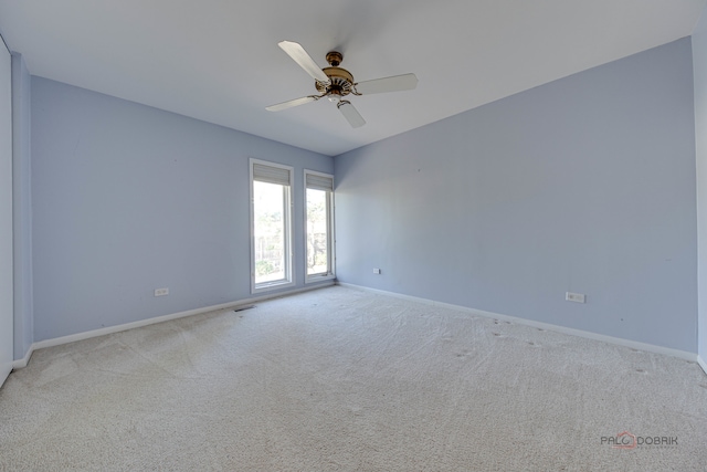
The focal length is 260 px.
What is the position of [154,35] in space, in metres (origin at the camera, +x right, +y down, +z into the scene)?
(-1.55, -1.55, 2.03)

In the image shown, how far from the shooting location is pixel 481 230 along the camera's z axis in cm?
333

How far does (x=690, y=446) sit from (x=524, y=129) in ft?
9.21

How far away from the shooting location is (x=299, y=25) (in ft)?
6.37

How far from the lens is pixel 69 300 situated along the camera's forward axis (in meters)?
2.65

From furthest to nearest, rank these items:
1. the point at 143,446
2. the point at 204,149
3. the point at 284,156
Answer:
the point at 284,156, the point at 204,149, the point at 143,446

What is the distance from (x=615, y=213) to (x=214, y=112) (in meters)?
4.54

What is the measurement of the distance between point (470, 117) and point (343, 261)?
3.20m

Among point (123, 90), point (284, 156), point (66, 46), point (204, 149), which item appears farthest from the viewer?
point (284, 156)

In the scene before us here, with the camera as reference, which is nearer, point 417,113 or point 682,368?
point 682,368

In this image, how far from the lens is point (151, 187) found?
10.4 ft

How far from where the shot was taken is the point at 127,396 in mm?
1787

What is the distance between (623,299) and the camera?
2424 mm

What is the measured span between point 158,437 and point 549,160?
396 centimetres

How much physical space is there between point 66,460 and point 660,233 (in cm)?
433

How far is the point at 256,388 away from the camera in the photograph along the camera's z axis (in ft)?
6.12

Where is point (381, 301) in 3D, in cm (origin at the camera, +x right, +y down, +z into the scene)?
(44, 101, 407)

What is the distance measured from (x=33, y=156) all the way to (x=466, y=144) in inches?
183

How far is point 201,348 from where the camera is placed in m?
2.49

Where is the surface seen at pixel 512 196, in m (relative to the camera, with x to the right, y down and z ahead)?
(1.87, -0.47, 3.08)

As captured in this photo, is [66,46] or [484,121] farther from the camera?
[484,121]

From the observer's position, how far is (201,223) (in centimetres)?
357
